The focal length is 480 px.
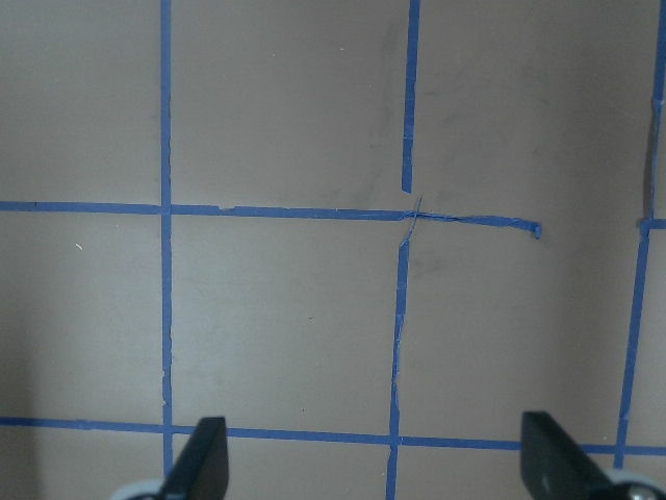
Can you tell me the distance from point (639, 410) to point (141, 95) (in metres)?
0.605

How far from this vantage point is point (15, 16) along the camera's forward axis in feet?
1.566

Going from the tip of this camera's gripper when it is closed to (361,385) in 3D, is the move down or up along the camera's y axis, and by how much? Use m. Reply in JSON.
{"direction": "down", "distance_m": 0.084}

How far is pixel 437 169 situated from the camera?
0.480 m

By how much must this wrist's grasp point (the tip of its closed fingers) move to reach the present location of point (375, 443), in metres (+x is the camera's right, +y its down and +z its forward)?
(0.032, 0.147, 0.357)

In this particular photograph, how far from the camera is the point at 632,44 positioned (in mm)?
458

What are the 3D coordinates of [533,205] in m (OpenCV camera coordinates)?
(0.198, -0.046, 0.481)

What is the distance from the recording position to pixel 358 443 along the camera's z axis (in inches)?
20.42

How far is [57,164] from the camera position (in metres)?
0.494

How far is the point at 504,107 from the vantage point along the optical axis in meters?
0.470

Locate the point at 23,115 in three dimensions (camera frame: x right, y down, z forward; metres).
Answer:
(-0.316, -0.139, 0.489)

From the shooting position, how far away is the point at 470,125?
47.4cm

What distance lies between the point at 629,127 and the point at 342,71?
0.284 metres

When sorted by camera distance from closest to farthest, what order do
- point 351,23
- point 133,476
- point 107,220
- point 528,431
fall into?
point 528,431 → point 351,23 → point 107,220 → point 133,476

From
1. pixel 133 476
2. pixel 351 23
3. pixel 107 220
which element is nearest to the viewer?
pixel 351 23

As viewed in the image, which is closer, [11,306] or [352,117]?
[352,117]

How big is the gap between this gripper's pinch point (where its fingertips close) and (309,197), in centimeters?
34.9

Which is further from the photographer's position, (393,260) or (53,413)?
(53,413)

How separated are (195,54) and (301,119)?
122 millimetres

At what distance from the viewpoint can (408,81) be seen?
18.53 inches

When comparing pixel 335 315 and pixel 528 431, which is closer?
pixel 528 431

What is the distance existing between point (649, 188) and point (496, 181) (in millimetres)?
150

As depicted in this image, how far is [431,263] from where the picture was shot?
1.614 feet

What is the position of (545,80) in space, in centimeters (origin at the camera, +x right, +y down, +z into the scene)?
(20.4, -16.5, 46.5)

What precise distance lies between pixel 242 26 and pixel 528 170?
1.026 ft

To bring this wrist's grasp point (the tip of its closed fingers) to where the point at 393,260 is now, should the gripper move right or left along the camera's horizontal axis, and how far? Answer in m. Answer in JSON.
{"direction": "right", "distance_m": 0.049}

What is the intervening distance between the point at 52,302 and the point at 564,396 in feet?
1.799
